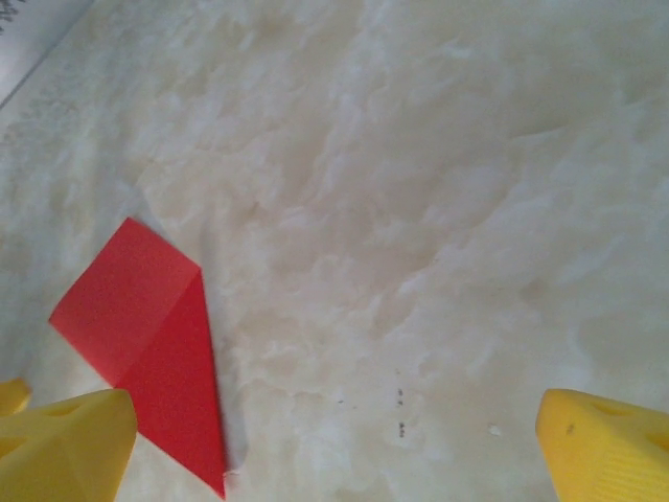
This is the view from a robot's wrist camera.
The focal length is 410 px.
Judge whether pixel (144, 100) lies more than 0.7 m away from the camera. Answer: no
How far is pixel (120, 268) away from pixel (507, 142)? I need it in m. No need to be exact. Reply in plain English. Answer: The segment joining pixel (120, 268) and pixel (507, 142) has a length of 0.28 m.
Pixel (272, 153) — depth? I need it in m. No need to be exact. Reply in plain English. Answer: The camera sees pixel (272, 153) at a depth of 0.26 m.
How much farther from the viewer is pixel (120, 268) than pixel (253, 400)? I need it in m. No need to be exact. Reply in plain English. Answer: The distance from the camera to pixel (120, 268) minus the distance to pixel (253, 400) comes out to 0.08 m.
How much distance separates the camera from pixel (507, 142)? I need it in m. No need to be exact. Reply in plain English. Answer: The z-distance from the camera to pixel (507, 142) is 0.18 m.
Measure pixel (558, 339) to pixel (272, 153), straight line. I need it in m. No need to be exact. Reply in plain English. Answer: Measured point to point, pixel (558, 339) and pixel (272, 153) are 0.19 m apart.
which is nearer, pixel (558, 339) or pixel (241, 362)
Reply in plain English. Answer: Between pixel (558, 339) and pixel (241, 362), the lens is nearest to pixel (558, 339).
